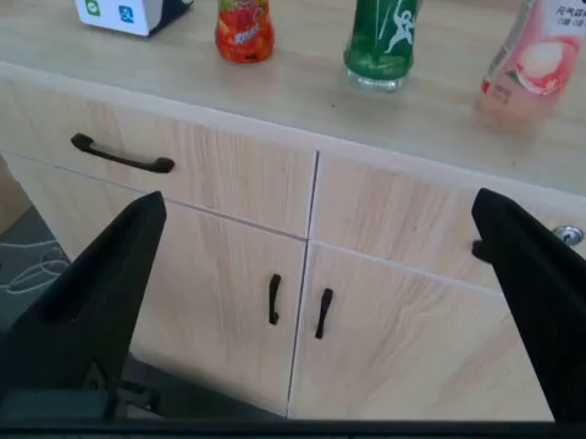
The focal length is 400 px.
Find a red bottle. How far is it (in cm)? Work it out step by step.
Pixel: (243, 29)
Edges: (215, 31), (274, 31)
Apparent size = 274 − 215 = 59 px
Real size ≈ 6.2 cm
Depth = focal length × real size / apparent size = 400 × 6.2 / 59 = 42.0 cm
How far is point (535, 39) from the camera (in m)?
0.318
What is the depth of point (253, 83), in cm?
41.3
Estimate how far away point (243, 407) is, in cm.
114.3
